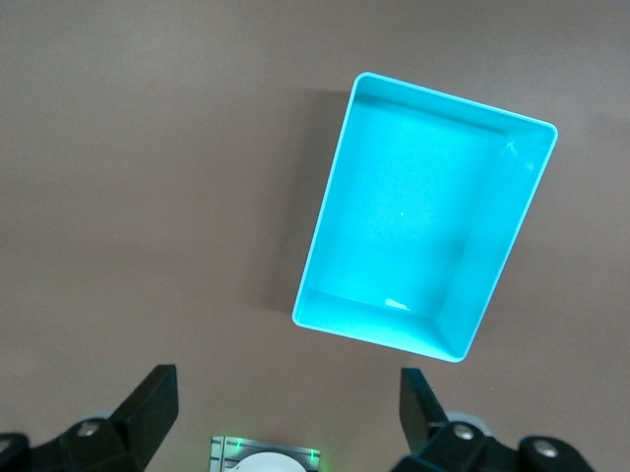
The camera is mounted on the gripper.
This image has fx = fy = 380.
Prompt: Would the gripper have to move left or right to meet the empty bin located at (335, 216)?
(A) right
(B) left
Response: (A) right

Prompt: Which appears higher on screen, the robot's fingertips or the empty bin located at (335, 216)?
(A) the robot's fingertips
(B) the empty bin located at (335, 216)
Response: (B) the empty bin located at (335, 216)

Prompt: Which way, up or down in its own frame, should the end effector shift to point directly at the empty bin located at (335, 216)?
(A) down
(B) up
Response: (B) up

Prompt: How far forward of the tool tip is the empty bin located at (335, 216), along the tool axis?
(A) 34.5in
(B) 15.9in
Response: (B) 15.9in

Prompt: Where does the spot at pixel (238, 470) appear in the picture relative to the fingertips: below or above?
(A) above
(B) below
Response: (B) below

